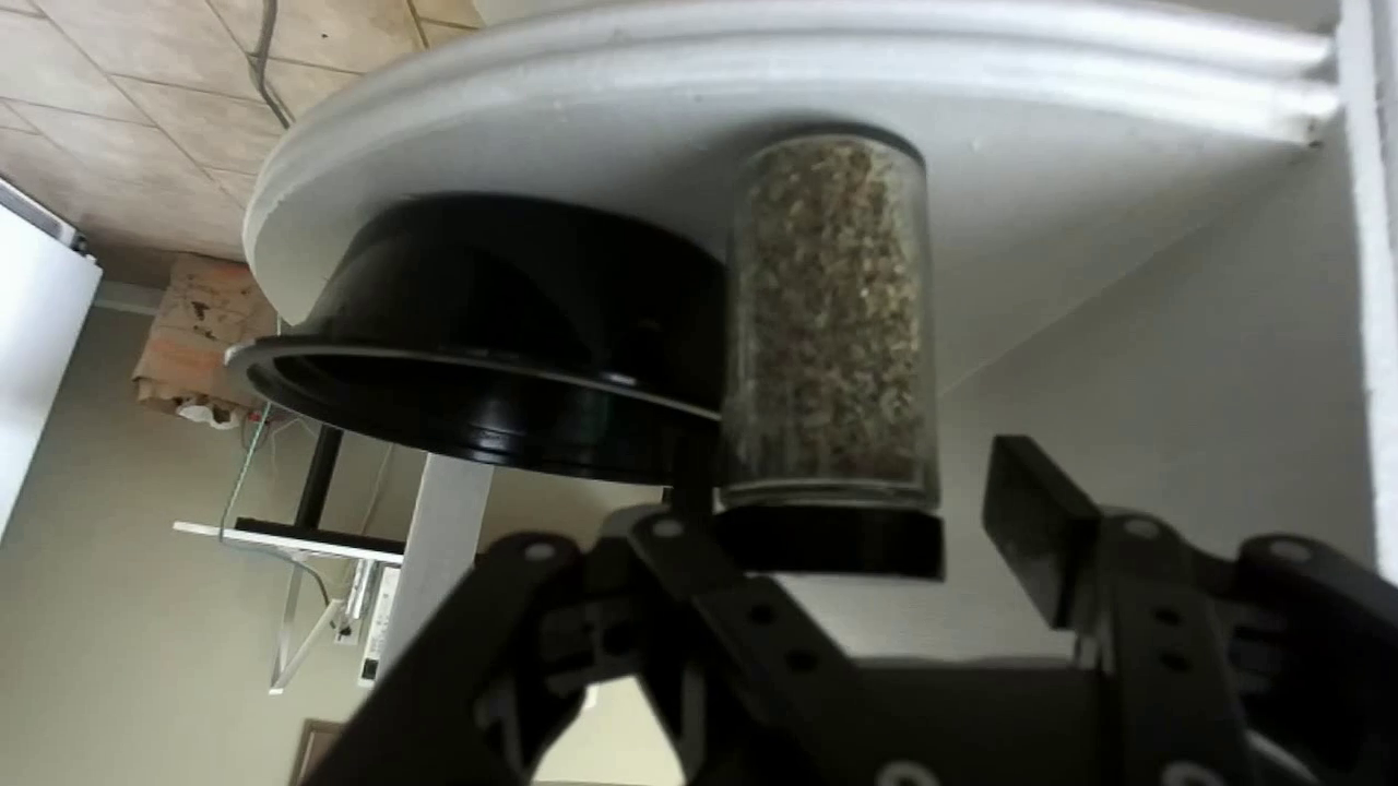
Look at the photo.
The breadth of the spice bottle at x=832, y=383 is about 4.2 centimetres.
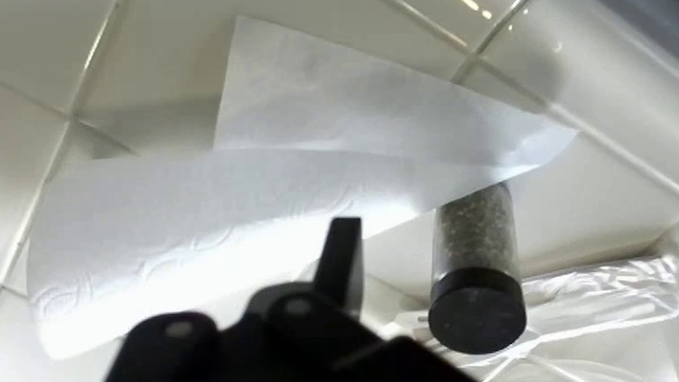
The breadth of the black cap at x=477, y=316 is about 4.2 centimetres.
